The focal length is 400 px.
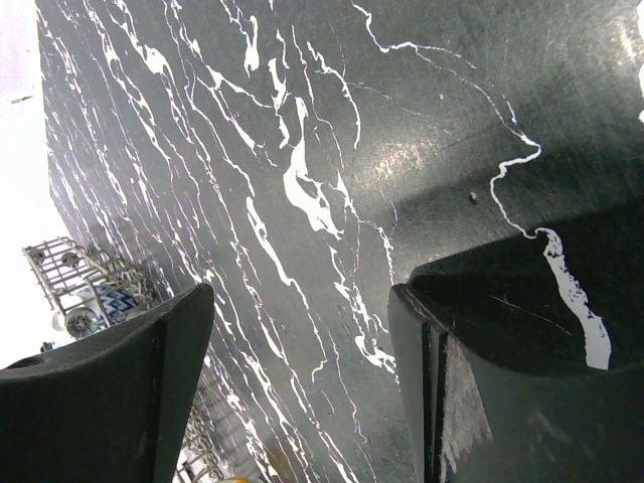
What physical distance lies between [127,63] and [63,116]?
26.8 cm

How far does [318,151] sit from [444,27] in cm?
6.7

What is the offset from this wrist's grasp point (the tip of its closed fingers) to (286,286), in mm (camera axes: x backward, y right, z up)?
(-71, -12, -6)

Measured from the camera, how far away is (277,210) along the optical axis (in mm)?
196

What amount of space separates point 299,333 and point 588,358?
152mm

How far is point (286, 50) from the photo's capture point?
147 mm

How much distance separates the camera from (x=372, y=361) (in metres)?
0.19

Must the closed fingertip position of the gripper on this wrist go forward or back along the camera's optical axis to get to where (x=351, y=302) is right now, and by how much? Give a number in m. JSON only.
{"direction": "forward", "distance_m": 0.030}

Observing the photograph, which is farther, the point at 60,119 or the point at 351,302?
the point at 60,119

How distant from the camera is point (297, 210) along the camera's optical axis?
0.599 feet

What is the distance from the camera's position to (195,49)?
0.19m

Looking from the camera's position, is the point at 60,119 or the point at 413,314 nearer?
the point at 413,314

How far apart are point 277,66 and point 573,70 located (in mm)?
105

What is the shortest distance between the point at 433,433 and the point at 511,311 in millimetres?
44

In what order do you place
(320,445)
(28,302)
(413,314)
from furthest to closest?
(28,302) → (320,445) → (413,314)

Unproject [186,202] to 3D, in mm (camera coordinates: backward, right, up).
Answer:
(-282, -97, 30)

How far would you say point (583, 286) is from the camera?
10.1 centimetres

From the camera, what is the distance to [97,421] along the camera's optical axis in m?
0.07

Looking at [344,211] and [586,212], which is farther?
[344,211]

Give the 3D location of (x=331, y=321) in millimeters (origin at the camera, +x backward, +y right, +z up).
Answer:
(-199, 4, -38)

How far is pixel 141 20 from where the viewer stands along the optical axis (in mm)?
224

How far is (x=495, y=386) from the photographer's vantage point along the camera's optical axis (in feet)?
0.23

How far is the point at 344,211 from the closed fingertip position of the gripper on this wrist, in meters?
0.04

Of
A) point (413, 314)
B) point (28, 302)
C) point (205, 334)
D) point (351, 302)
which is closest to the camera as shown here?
point (413, 314)

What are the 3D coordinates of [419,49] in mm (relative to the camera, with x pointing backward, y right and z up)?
(-108, 27, 54)

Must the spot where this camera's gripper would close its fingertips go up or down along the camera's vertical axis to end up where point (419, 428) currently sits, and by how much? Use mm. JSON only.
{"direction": "down", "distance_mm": 36}

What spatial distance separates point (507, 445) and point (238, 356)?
0.948 feet
